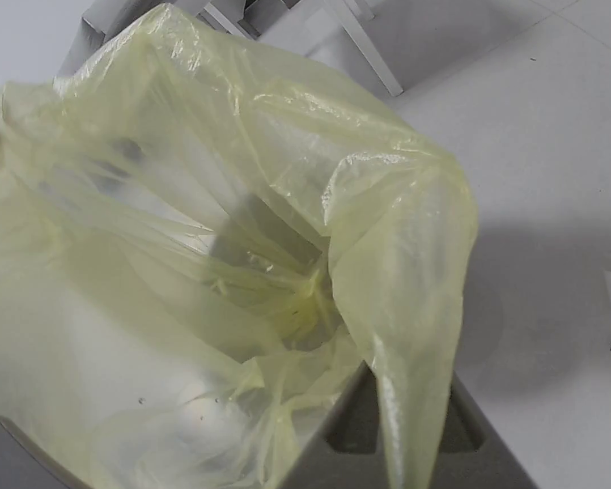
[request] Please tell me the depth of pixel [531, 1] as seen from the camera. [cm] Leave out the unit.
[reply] 33.8
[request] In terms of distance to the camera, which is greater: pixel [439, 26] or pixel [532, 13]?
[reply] pixel [439, 26]
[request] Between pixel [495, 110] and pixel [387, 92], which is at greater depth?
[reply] pixel [387, 92]
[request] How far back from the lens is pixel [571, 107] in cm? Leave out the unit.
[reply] 27.3
